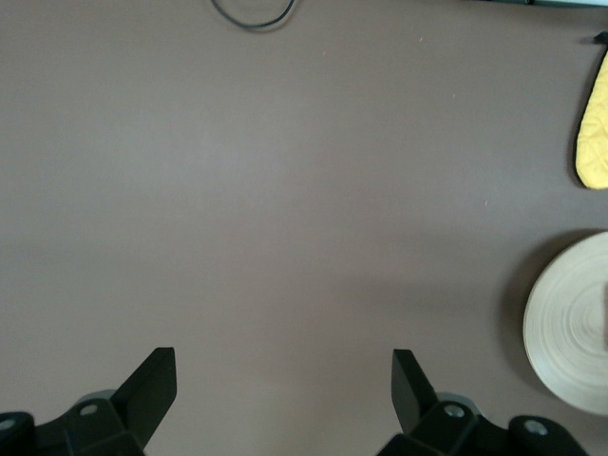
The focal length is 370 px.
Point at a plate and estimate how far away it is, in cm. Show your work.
Pixel: (566, 309)
Edge pixels: (565, 251), (565, 401)
Size in the image = 401 - 251 = 150 px
Real size ≈ 25.2 cm
Depth = focal length * real size / size in the image = 370 * 25.2 / 150 = 62.2 cm
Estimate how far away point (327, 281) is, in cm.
62.4
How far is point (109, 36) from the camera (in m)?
0.60
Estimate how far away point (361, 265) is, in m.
0.62
